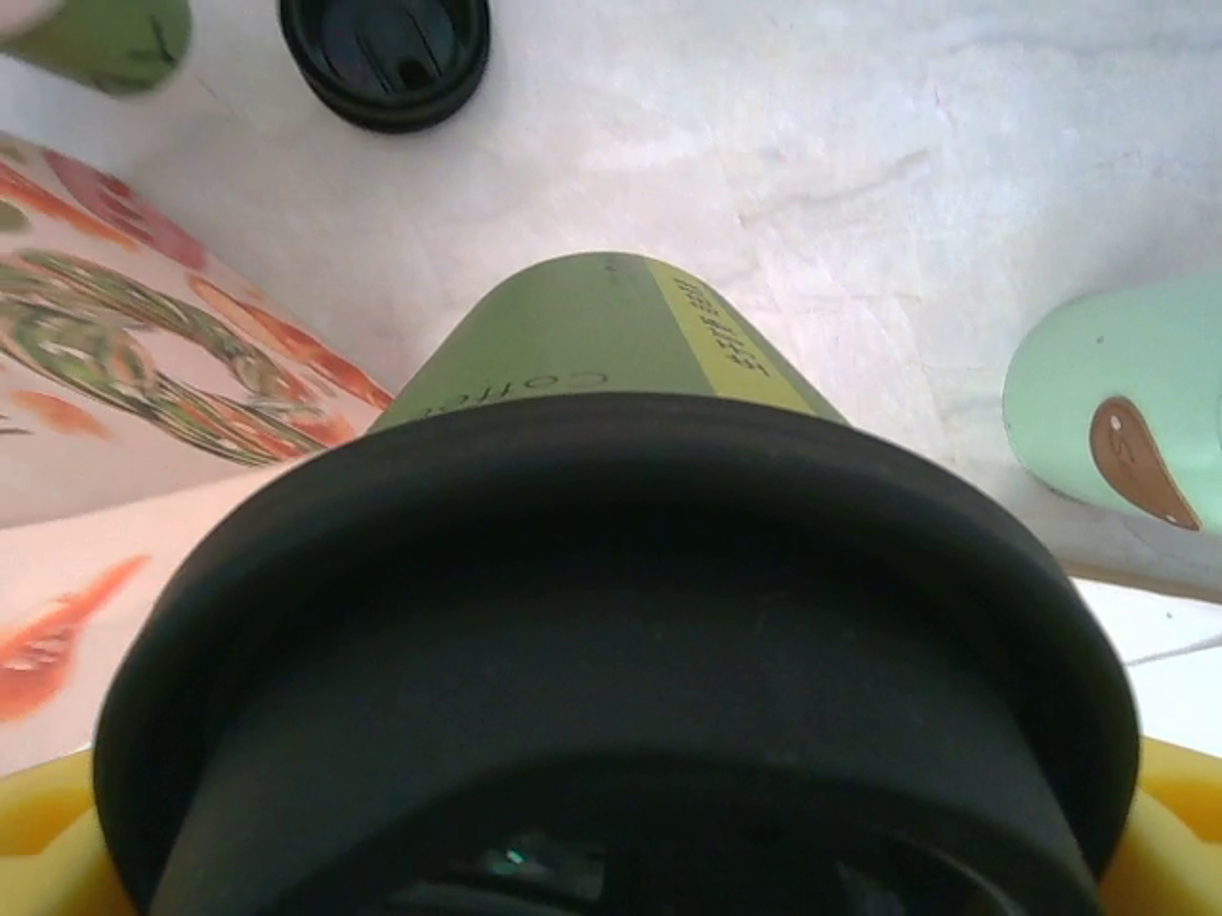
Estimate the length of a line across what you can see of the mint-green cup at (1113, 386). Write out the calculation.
True size ≈ 9.4 cm
Edge pixels: (1113, 292), (1113, 508)
Size in the image = 508 − 292 = 216 px
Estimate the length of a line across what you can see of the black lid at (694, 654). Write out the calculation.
True size ≈ 8.2 cm
Edge pixels: (128, 654), (1112, 654)
Size in the image = 1112 − 128 = 984 px
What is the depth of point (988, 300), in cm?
36.5
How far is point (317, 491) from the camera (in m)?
0.058
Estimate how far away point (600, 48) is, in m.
0.358
